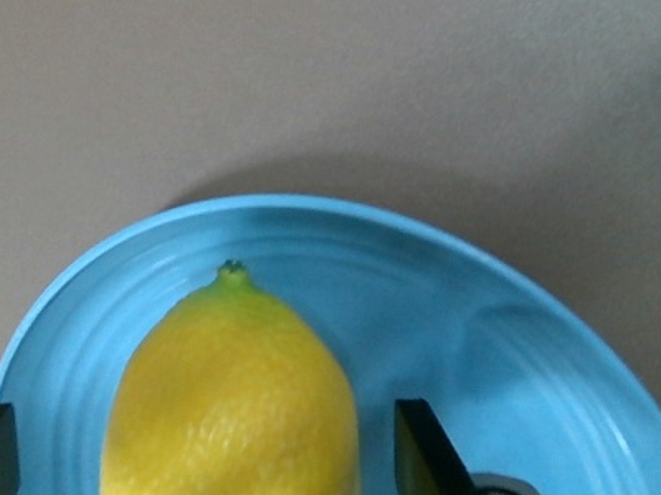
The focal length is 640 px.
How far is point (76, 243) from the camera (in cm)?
20.2
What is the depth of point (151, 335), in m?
0.151
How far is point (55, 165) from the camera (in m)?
0.202
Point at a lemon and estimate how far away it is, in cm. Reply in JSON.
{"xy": [232, 431], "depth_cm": 12.6}
